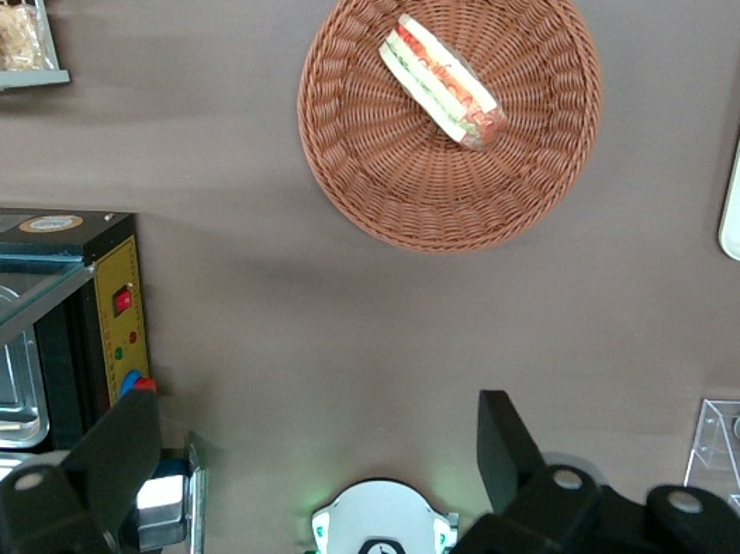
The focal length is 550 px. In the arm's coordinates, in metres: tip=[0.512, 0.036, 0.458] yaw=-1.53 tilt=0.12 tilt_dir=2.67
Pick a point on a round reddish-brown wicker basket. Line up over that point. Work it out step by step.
Round reddish-brown wicker basket: pixel (360, 162)
Where the gripper would land: (371, 163)
Gap right in the image ≈ -0.012 m
Gap up in the image ≈ 0.001 m
Image right, in the arm's axes = (cos(yaw), sin(yaw)) = (cos(-1.53), sin(-1.53)) = (0.041, -0.999)
Image up, in the arm's axes = (-sin(yaw), cos(yaw)) = (0.999, 0.041)
Move = gap right · image right + gap up · image up = -0.012 · (0.041, -0.999) + 0.001 · (0.999, 0.041) = (0.001, 0.012) m
New position = tip + move = (0.512, 0.036) + (0.001, 0.012) = (0.513, 0.048) m
Distance to move = √(0.001² + 0.012²) = 0.012 m
Already lined up (within 0.02 m)? 0.012 < 0.02, so yes
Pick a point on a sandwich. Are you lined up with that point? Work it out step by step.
Sandwich: pixel (439, 82)
Where the gripper would land: (371, 163)
Gap right in the image ≈ 0.064 m
Gap up in the image ≈ 0.086 m
Image right, in the arm's axes = (cos(yaw), sin(yaw)) = (cos(-1.53), sin(-1.53)) = (0.041, -0.999)
Image up, in the arm's axes = (-sin(yaw), cos(yaw)) = (0.999, 0.041)
Move = gap right · image right + gap up · image up = 0.064 · (0.041, -0.999) + 0.086 · (0.999, 0.041) = (0.089, -0.060) m
New position = tip + move = (0.512, 0.036) + (0.089, -0.060) = (0.601, -0.024) m
Distance to move = √(0.089² + (-0.060)²) = 0.107 m
Lined up (within 0.02 m)? 0.107 ≥ 0.02, so no
